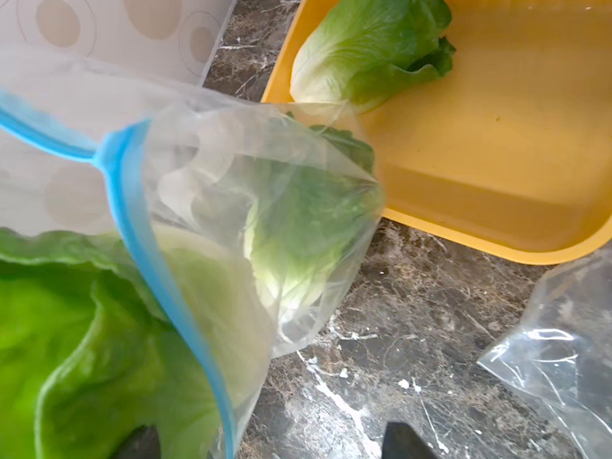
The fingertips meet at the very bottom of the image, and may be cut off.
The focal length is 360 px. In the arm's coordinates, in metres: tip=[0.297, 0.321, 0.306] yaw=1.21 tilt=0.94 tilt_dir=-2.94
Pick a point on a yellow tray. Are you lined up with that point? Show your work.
Yellow tray: pixel (562, 89)
Spot straight below the gripper: (461, 382)
Offset right in the picture: about 0.112 m
Offset up in the picture: about 0.233 m
Picture right, in the arm's axes = (cos(yaw), sin(yaw)) = (cos(1.21), sin(1.21)) = (0.353, 0.936)
Picture up, in the arm's axes = (-sin(yaw), cos(yaw)) = (-0.936, 0.353)
Move = offset right * picture right + offset up * picture up = 0.112 * (0.353, 0.936) + 0.233 * (-0.936, 0.353) = (-0.179, 0.187) m
New position = tip + move = (0.297, 0.321) + (-0.179, 0.187) = (0.118, 0.508) m
Distance to move = sqrt((-0.179)^2 + 0.187^2) = 0.259 m
Lined up (within 0.02 m)? 0.259 >= 0.02, so no
